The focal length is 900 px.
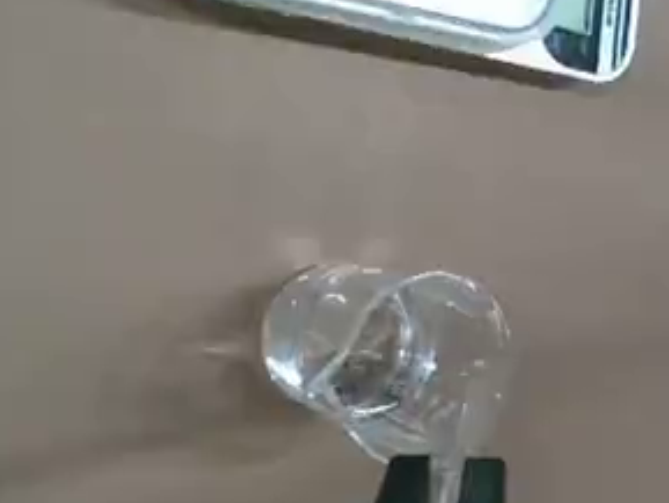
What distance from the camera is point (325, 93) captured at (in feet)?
1.063

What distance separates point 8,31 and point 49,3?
1.5 centimetres

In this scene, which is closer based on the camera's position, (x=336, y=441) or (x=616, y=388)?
(x=336, y=441)

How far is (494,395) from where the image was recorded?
0.346 metres

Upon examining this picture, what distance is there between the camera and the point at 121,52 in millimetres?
297

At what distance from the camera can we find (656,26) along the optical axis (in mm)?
385

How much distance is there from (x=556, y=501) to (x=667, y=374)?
0.262 ft

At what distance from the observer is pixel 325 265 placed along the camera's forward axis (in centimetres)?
32.8

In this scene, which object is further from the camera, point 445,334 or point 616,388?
point 616,388

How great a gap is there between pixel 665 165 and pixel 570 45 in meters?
0.086

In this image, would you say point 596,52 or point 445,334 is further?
point 596,52

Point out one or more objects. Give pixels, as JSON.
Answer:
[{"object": "thin clear rod", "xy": [440, 487]}, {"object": "beaker", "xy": [385, 341]}]

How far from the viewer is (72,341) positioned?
11.68 inches

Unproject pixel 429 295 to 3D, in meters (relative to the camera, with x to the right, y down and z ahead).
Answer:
(0.034, 0.016, 0.322)

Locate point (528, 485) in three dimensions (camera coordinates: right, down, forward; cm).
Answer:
(8.0, 9.7, 36.9)

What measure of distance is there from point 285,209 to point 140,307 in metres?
0.058

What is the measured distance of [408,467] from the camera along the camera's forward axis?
14.5cm

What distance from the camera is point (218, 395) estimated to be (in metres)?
0.316
